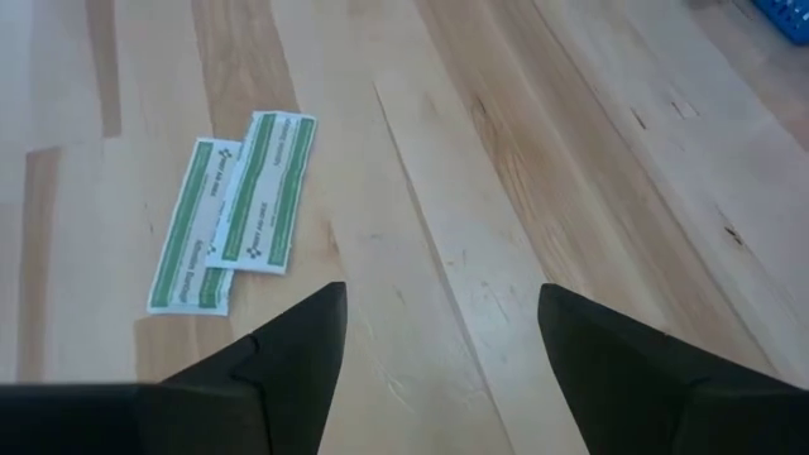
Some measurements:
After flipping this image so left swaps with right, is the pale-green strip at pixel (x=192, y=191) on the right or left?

right

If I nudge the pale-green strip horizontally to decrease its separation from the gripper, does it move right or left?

right

